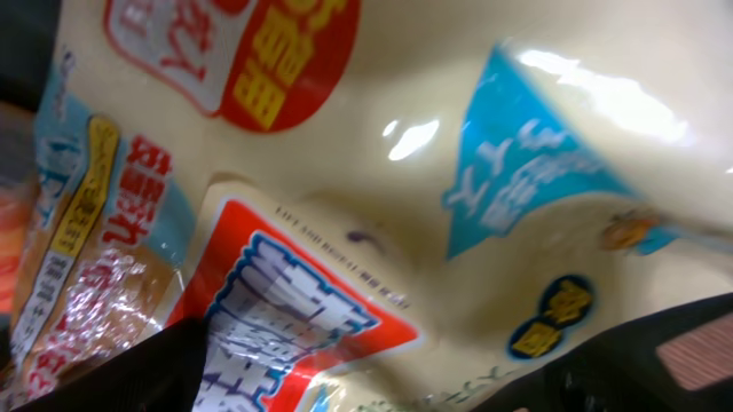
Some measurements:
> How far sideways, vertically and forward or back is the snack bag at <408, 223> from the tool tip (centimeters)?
right by 0.9, up by 3.5 and back by 0.3
